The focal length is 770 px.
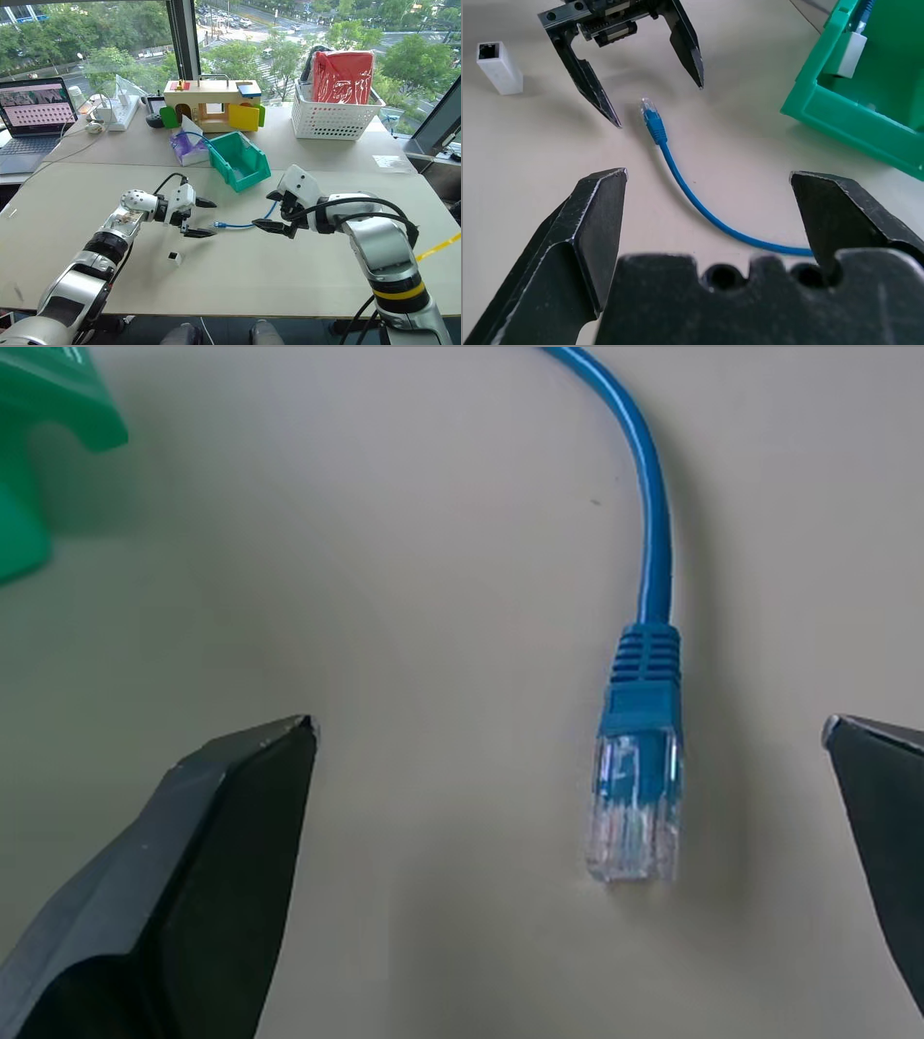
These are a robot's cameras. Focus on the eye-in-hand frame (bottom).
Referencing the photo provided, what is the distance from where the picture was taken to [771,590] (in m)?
0.124

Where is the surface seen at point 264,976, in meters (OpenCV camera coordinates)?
(-0.022, 0.031, 0.085)

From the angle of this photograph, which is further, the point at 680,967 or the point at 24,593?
the point at 24,593

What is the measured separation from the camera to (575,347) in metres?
0.161

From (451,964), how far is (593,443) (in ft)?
0.332

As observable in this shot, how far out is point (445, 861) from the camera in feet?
0.343

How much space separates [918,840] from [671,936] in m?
0.033

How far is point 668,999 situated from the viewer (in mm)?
92

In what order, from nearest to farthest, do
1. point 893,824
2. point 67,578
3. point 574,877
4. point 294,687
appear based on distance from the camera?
point 893,824 < point 574,877 < point 294,687 < point 67,578

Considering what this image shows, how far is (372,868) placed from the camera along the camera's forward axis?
0.340 ft

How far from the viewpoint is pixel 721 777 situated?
0.350ft

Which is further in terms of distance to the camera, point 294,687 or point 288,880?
point 294,687

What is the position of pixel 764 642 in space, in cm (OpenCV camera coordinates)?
(4.8, -0.8, 11.8)

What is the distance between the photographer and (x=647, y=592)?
122mm

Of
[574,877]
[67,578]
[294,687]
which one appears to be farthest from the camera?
[67,578]

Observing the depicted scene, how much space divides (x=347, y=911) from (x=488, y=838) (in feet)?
0.070

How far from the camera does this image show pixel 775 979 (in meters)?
0.091

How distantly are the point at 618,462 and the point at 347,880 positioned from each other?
92mm

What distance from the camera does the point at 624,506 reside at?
0.137 metres

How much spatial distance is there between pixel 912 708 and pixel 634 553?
0.167ft

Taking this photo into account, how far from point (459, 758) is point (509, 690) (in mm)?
14

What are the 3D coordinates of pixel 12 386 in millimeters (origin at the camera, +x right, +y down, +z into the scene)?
(-65, -45, 115)
